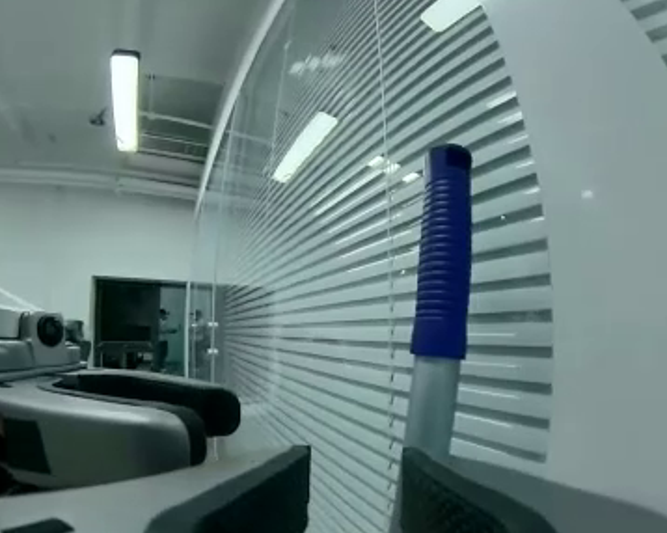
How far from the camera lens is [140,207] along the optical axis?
3391 millimetres

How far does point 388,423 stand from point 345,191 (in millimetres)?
278

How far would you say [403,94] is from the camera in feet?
0.938

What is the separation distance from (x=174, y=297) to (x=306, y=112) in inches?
155.28

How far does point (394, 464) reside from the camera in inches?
8.58

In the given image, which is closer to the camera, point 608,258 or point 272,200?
point 608,258

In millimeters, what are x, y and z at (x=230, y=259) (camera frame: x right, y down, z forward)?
(-375, -29, 1008)

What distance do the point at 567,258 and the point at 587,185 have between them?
0.041 metres

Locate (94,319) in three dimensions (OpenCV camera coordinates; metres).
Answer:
(-3.071, 0.558, 2.992)

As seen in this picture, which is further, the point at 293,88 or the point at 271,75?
the point at 271,75

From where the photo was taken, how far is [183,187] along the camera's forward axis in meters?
3.455

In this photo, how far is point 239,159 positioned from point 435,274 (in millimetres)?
1191

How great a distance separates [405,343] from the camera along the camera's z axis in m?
0.237

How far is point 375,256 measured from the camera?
11.49 inches

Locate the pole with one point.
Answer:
[420, 412]

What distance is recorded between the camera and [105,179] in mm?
2952

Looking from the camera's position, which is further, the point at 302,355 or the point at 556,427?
the point at 302,355

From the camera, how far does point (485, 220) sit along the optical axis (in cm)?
18.5

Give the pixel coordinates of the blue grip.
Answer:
(444,254)
